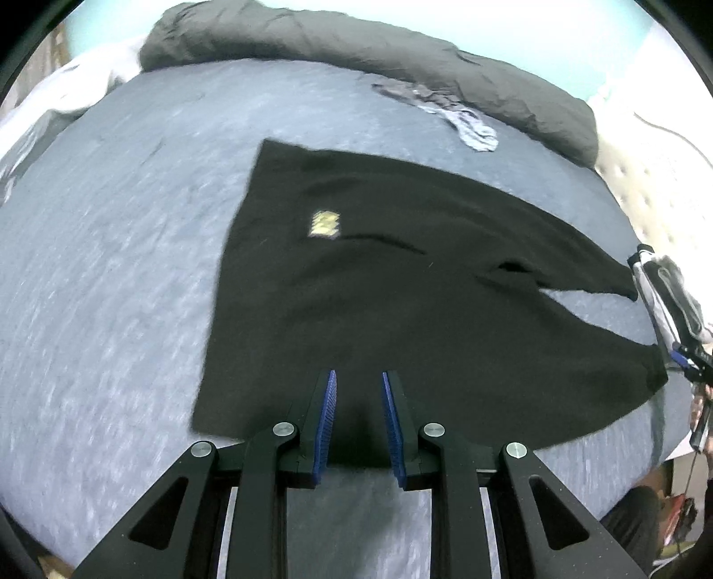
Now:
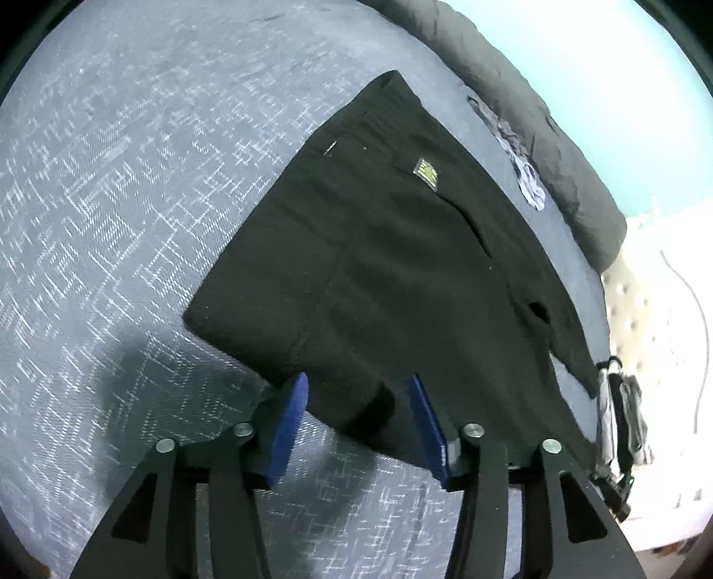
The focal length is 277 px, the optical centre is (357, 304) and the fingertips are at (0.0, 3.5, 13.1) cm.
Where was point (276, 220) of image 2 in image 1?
[223, 356]
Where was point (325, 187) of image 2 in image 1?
[241, 306]
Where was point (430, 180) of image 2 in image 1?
[330, 230]
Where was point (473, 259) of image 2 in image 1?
[407, 270]
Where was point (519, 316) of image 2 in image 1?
[490, 285]
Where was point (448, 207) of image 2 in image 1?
[358, 243]
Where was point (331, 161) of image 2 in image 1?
[239, 277]
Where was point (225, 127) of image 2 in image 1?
[162, 294]
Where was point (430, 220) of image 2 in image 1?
[343, 268]
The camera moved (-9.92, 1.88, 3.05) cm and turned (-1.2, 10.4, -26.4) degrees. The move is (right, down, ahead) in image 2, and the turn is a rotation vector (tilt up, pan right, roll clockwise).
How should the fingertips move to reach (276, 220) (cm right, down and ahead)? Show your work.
In image 1: (223, 356)
Lens distortion: too large to triangulate
Depth by eye ≈ 14.6 cm
Right of the camera ≈ -4.6 cm
Down from the camera ≈ -4.7 cm
Offset = (right, down, depth) - fingertips = (-4.6, -4.7, 14.6) - (0.0, 3.5, 13.1) = (-4.6, -8.2, 1.5) cm
Between the fingers? no
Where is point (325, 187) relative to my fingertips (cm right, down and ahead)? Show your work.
In image 1: (241, 306)
Lens distortion: small
With the camera's turn undone = (241, 306) rotated by (1.2, -10.4, 26.4) degrees = (192, 231)
Disparity in x = 192 - 325 = -133 px
Pixels from centre = 192 - 357 = -165 px
Depth = (focal length × move right - pixels from centre × move ahead) / disparity = (277 × (-9.92) - (-165) × 3.05) / (-133) = (-2747.84 - (-503.25)) / (-133) = -2244.59 / (-133) = 16.9 cm
Right of the camera ≈ -2.1 cm
Down from the camera ≈ -7.7 cm
Offset = (right, down, depth) - fingertips = (-2.1, -7.7, 16.9) - (0.0, 3.5, 13.1) = (-2.1, -11.2, 3.8) cm
Between the fingers? no
